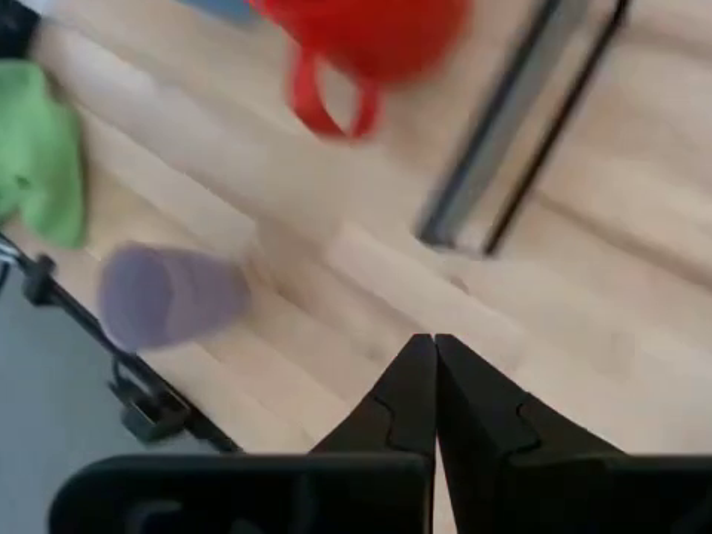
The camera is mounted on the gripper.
[INFO] pixel column 135, row 125 minus pixel column 347, row 116 depth: 11.1 centimeters.
[INFO] pixel column 264, row 27 camera depth: 46.7 centimeters.
[INFO] more remote of pixel column 64, row 58 and pixel column 232, row 184: Pixel column 64, row 58.
[INFO] pixel column 473, row 371 camera distance: 8.3 centimeters.
[INFO] pixel column 691, row 297 depth value: 30.6 centimeters.
[INFO] straight-line distance pixel column 135, row 125 to pixel column 691, row 297: 54.6 centimeters.
[INFO] 3D dist pixel column 264, row 27 to pixel column 232, row 184: 15.3 centimeters.
